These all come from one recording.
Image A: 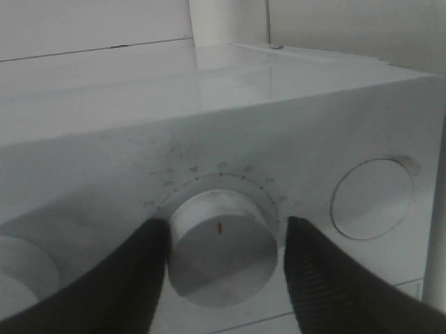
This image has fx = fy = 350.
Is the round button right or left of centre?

right

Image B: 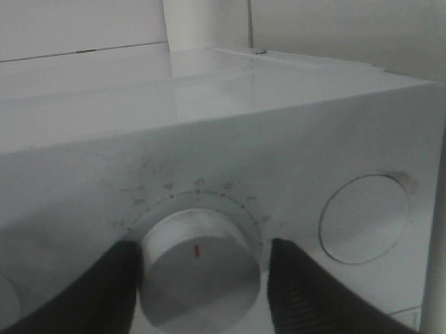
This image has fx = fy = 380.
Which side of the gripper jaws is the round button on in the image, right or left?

right

